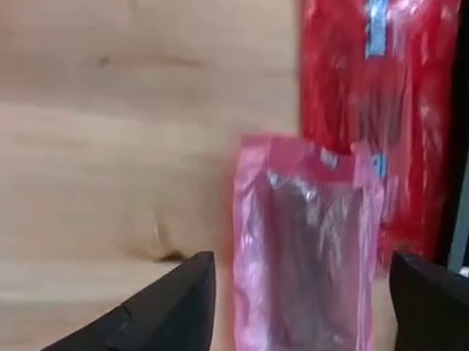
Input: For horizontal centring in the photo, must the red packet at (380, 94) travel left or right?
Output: Left.
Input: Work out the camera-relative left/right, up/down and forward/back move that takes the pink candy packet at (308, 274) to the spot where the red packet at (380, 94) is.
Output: 1.0 inches right / 2.4 inches up / 0.1 inches back.
